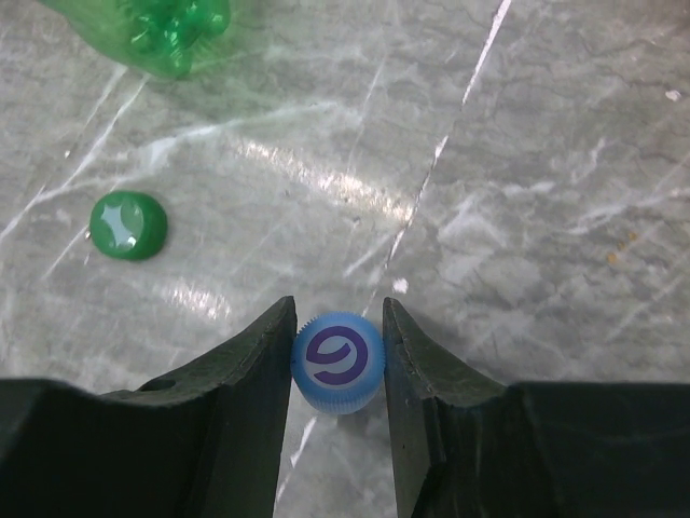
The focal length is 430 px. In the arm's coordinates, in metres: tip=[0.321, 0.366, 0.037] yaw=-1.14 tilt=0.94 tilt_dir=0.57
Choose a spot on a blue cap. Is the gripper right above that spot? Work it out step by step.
Blue cap: at (339, 356)
Where the gripper would land: (337, 309)
Offset right in the image: about 0.005 m
Offset up in the image: about -0.013 m
Image right, in the arm's axes = (cos(yaw), sin(yaw)) = (cos(-1.14), sin(-1.14)) = (0.418, -0.909)
Image up, in the arm's axes = (-sin(yaw), cos(yaw)) = (0.909, 0.418)
Move = offset right * image right + offset up * image up = 0.005 * (0.418, -0.909) + (-0.013) * (0.909, 0.418) = (-0.010, -0.010) m
Target = tip + move = (0.321, 0.366) + (-0.010, -0.010) = (0.311, 0.356) m
Length of the move = sqrt((-0.010)^2 + (-0.010)^2) = 0.014 m
Lined up (within 0.02 m)? 0.014 < 0.02, so yes
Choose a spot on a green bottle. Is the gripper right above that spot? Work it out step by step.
Green bottle: at (166, 38)
Where the gripper would land: (337, 309)
Offset right in the image: about -0.067 m
Offset up in the image: about 0.102 m
Image right, in the arm's axes = (cos(yaw), sin(yaw)) = (cos(-1.14), sin(-1.14)) = (0.418, -0.909)
Image up, in the arm's axes = (-sin(yaw), cos(yaw)) = (0.909, 0.418)
Move = offset right * image right + offset up * image up = -0.067 * (0.418, -0.909) + 0.102 * (0.909, 0.418) = (0.065, 0.104) m
Target = tip + move = (0.321, 0.366) + (0.065, 0.104) = (0.386, 0.470) m
Length of the move = sqrt(0.065^2 + 0.104^2) = 0.123 m
Lined up (within 0.02 m)? 0.123 >= 0.02, so no
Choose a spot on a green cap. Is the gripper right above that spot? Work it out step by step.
Green cap: at (127, 226)
Where the gripper would land: (337, 309)
Offset right in the image: about -0.092 m
Offset up in the image: about 0.032 m
Image right, in the arm's axes = (cos(yaw), sin(yaw)) = (cos(-1.14), sin(-1.14)) = (0.418, -0.909)
Image up, in the arm's axes = (-sin(yaw), cos(yaw)) = (0.909, 0.418)
Move = offset right * image right + offset up * image up = -0.092 * (0.418, -0.909) + 0.032 * (0.909, 0.418) = (-0.009, 0.097) m
Target = tip + move = (0.321, 0.366) + (-0.009, 0.097) = (0.312, 0.463) m
Length of the move = sqrt((-0.009)^2 + 0.097^2) = 0.097 m
Lined up (within 0.02 m)? 0.097 >= 0.02, so no
